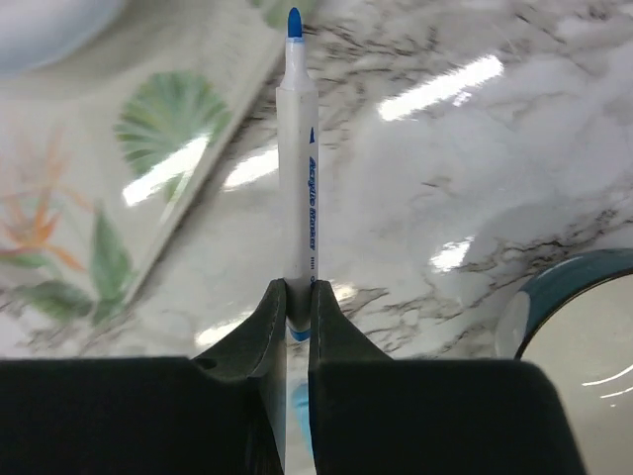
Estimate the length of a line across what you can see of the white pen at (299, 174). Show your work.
True size ~ 1.2 cm
Endpoints: (279, 174), (317, 174)
Size in pixels = 317 - 279 = 38 px
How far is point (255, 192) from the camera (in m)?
0.22
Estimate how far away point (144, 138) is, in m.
0.22
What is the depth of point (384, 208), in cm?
21.3
